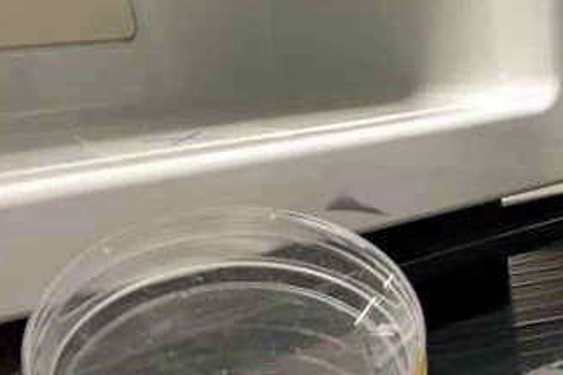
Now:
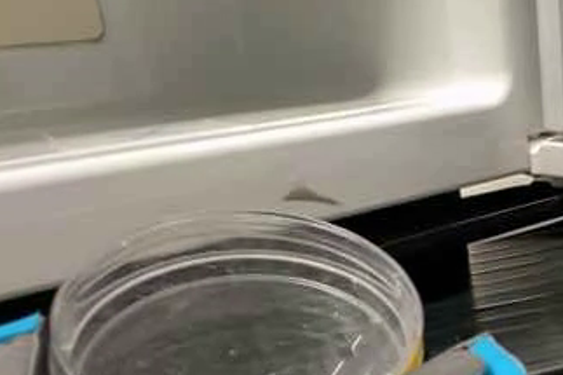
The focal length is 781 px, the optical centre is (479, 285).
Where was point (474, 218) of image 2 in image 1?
[517, 230]
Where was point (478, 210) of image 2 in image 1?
[521, 220]
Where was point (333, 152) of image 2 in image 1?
[377, 160]
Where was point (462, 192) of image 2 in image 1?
[504, 202]
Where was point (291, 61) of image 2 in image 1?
[324, 63]
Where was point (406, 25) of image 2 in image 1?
[447, 27]
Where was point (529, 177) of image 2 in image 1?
out of view
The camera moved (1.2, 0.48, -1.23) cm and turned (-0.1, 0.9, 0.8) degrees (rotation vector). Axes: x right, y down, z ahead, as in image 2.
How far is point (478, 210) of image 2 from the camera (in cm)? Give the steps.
In image 1: (521, 220)
Lens distortion: small
Corrected for the turn = (521, 220) rotated by (0.1, -0.9, -0.8) degrees = (508, 218)
Parallax in x = 508 − 478 = 30 px
Pixels from centre = 508 − 479 = 29 px
Depth = (focal length × move right − pixels from centre × move ahead) / parallax = (781 × 1.2 − 29 × (-1.23)) / 30 = (937.2 − (-35.67)) / 30 = 972.87 / 30 = 32.4 cm
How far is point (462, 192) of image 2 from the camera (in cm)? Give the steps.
In image 1: (504, 202)
Lens distortion: small
Corrected for the turn = (504, 202) rotated by (0.1, -0.9, -0.8) degrees = (491, 200)
Parallax in x = 491 − 462 = 29 px
Pixels from centre = 491 − 479 = 12 px
Depth = (focal length × move right − pixels from centre × move ahead) / parallax = (781 × 1.2 − 12 × (-1.23)) / 29 = (937.2 − (-14.76)) / 29 = 951.96 / 29 = 32.8 cm
